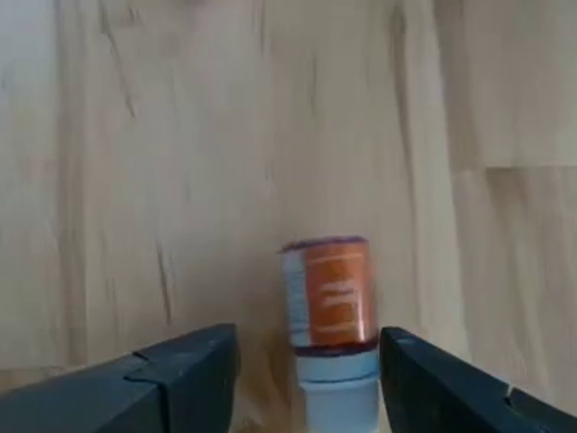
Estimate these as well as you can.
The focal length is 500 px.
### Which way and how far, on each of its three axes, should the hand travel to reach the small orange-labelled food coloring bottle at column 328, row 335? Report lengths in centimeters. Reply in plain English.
To get to the small orange-labelled food coloring bottle at column 328, row 335: 0.3 cm to the right, 0.5 cm up and 0.3 cm back.

